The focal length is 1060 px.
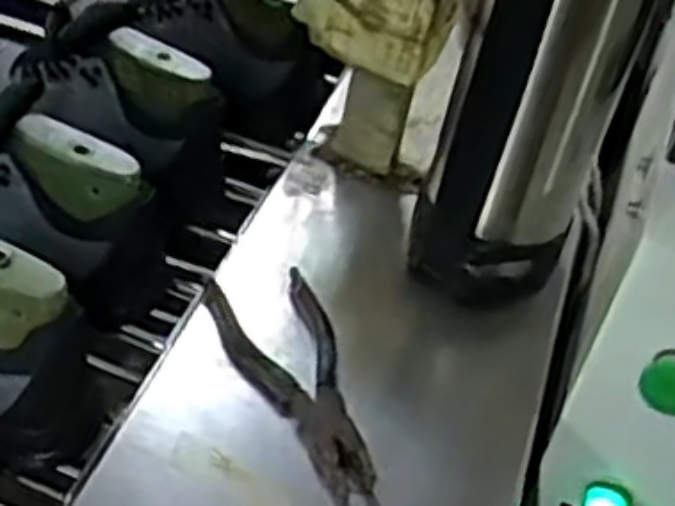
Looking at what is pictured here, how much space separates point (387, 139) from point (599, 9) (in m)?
0.249

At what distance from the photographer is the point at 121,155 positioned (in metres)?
0.727

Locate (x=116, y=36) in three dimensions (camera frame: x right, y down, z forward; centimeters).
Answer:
(-17.7, -17.4, 83.4)

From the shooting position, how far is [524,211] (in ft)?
2.615

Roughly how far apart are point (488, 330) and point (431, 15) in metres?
0.252

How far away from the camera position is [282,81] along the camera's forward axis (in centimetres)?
101.4

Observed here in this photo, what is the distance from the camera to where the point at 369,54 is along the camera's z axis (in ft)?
2.633

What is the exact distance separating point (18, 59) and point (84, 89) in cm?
10.0

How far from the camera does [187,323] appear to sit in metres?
0.770

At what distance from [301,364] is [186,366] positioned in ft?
0.283

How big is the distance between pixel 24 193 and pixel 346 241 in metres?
0.283

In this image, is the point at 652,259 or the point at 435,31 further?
the point at 435,31

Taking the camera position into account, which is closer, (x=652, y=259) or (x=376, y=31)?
(x=652, y=259)

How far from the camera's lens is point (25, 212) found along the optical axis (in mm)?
725

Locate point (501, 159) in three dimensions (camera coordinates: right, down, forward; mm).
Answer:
(113, -66, 772)

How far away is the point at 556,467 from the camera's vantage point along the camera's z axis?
0.788 metres

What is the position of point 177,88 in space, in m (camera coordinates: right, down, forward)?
(-0.128, -0.132, 0.837)

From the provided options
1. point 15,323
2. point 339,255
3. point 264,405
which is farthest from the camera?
point 339,255

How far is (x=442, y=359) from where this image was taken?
84.4 cm

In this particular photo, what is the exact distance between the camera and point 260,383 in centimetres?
71.6

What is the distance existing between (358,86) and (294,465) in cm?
34.4

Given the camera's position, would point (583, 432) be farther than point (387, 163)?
No

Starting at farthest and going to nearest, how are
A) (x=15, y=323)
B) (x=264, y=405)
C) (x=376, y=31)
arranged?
1. (x=376, y=31)
2. (x=264, y=405)
3. (x=15, y=323)
